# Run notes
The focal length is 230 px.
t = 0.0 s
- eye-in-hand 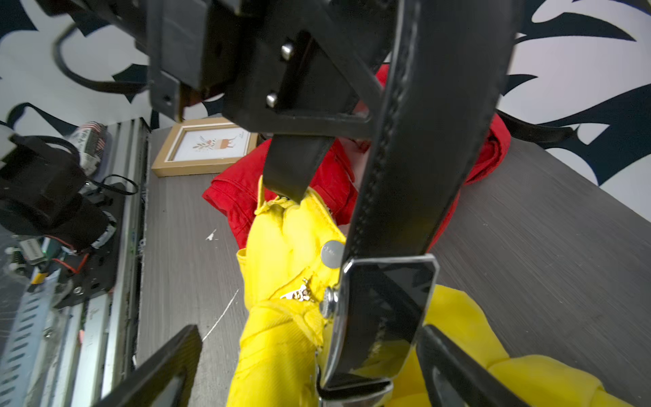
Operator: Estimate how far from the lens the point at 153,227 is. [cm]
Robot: 36.7 centimetres.
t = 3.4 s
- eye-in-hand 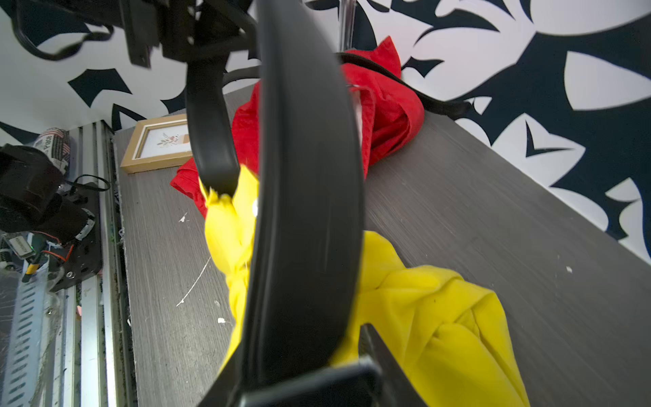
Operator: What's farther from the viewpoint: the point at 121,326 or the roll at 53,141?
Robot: The roll at 53,141.
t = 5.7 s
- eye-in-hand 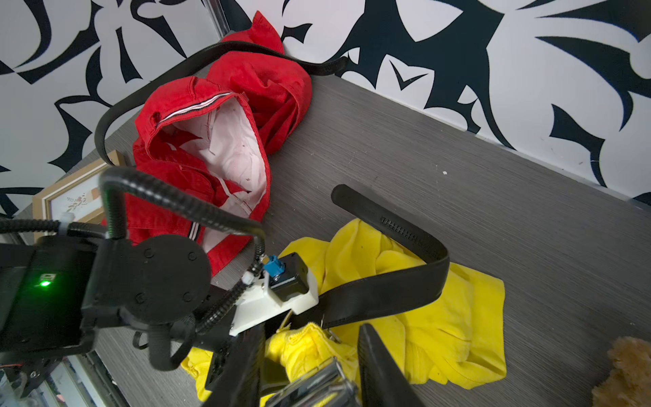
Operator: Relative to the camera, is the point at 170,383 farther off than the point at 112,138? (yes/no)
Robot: No.
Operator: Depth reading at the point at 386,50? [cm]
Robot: 47.0 centimetres.
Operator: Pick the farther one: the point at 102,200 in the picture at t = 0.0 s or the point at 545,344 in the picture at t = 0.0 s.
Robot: The point at 102,200 in the picture at t = 0.0 s.
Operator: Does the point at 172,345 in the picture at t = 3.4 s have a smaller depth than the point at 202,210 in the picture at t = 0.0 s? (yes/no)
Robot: Yes.
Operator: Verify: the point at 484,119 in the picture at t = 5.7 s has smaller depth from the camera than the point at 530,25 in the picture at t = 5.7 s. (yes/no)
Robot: No.
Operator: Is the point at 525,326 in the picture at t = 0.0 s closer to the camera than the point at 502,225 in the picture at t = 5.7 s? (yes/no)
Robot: Yes.
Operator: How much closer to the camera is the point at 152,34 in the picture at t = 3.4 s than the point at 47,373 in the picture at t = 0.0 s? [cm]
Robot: 9.5 centimetres.
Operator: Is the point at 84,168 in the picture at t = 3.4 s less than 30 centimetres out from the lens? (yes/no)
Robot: No.
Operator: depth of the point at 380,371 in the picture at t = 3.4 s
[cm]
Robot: 6.7 centimetres.
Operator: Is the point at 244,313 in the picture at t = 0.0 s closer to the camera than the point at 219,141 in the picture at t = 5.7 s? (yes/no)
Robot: Yes.
